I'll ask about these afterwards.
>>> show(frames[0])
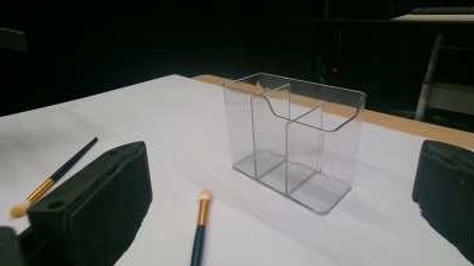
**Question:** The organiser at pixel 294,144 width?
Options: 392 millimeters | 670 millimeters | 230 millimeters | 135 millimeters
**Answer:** 135 millimeters

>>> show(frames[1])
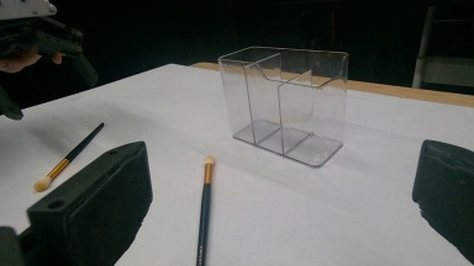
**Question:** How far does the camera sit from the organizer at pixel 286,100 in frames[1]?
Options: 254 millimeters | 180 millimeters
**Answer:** 254 millimeters

